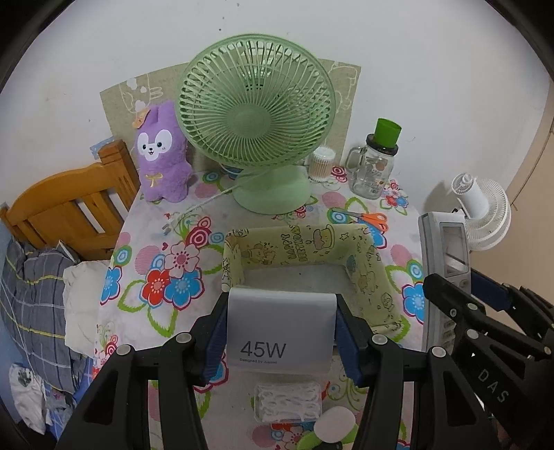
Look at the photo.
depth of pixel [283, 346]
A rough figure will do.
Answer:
around 0.10 metres
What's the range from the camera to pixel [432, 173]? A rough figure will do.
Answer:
around 0.60 metres
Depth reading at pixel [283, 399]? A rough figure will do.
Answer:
around 0.22 metres
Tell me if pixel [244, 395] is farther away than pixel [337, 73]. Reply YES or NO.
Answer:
NO
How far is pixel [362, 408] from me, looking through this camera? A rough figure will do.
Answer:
around 0.22 metres
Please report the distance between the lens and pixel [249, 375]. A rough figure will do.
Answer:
around 0.25 metres
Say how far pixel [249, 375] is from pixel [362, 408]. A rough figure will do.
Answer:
around 0.17 metres
